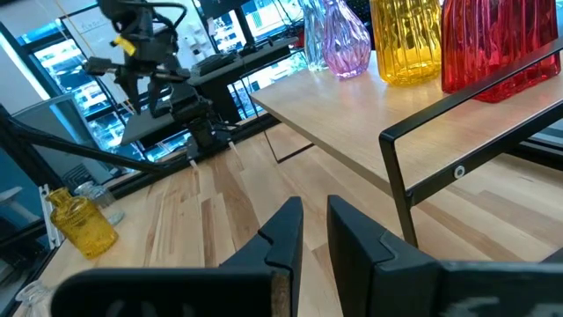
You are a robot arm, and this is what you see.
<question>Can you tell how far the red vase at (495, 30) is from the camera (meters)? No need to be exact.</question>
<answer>0.19 m, roughly.</answer>
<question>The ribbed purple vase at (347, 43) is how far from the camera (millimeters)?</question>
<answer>Roughly 350 mm from the viewpoint.</answer>
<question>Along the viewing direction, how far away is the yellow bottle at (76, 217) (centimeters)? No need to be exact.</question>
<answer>48 cm from the camera.</answer>
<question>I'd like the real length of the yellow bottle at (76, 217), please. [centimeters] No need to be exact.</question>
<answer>That's around 13 cm.</answer>
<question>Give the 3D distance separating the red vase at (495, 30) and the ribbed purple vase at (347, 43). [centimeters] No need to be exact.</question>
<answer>Approximately 18 cm.</answer>
